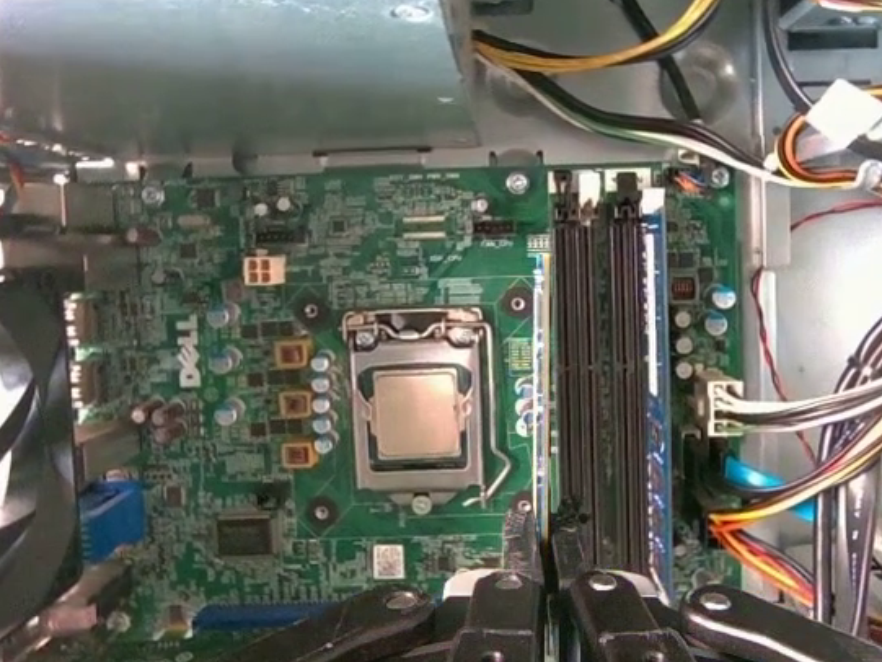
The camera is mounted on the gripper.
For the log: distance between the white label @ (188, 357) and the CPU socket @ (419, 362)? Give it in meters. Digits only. 0.086
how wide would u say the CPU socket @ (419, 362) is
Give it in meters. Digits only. 0.051
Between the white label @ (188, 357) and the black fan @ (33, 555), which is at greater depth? white label
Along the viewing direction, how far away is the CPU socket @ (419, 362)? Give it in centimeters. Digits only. 23.1
